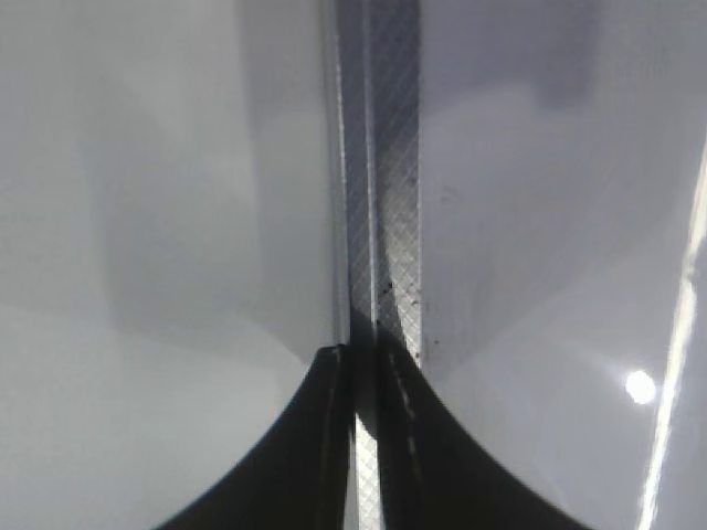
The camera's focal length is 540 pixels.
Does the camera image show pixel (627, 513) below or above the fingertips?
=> Below
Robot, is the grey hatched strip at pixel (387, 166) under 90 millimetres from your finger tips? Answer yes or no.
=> Yes
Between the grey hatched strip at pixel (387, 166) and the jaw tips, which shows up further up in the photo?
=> The grey hatched strip at pixel (387, 166)
